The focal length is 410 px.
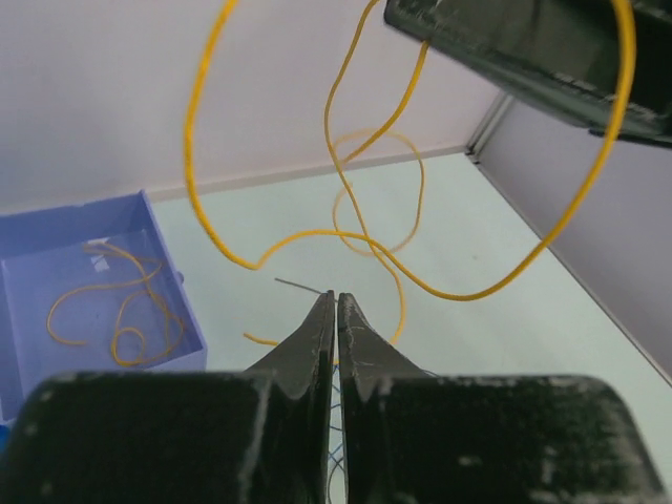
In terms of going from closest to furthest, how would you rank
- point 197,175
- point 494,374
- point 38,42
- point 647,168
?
1. point 38,42
2. point 494,374
3. point 197,175
4. point 647,168

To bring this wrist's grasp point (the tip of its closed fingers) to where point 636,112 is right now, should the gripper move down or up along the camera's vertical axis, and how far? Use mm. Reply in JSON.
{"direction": "up", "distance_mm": 58}

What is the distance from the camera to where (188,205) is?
0.595 m

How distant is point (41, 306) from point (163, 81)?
0.957 feet

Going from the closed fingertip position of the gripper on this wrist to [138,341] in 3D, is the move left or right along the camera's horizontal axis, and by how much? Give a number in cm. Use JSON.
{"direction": "left", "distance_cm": 22.4}

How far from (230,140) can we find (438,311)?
1.297 ft

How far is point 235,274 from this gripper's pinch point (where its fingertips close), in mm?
421

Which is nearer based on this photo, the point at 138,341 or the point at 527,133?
the point at 138,341

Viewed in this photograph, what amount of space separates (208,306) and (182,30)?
12.49 inches

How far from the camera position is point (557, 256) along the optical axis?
0.792 meters

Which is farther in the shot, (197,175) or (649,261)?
(649,261)

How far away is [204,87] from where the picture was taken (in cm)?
51.6

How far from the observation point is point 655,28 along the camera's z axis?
108 millimetres

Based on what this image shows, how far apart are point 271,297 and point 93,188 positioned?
286 millimetres

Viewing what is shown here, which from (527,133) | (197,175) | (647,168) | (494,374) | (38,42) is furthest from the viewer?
(527,133)

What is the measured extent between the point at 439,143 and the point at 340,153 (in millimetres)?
253

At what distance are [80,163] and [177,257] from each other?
0.169 meters

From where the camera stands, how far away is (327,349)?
95mm

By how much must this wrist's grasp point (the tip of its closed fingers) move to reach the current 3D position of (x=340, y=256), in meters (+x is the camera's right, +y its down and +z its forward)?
(0.003, -0.016, 0.464)

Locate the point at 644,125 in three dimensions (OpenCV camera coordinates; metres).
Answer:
(0.085, -0.036, 0.113)

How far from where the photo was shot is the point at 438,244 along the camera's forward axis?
2.256 ft

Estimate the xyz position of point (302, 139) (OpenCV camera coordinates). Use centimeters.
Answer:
(-6.0, -19.0, 67.1)

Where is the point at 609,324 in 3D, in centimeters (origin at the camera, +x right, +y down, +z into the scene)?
(45.4, 11.7, 68.3)

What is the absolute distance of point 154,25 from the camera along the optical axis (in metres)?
0.433

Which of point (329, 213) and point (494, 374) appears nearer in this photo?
point (494, 374)

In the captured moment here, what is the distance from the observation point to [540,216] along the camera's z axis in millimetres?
847

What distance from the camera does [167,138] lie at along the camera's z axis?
0.548 metres
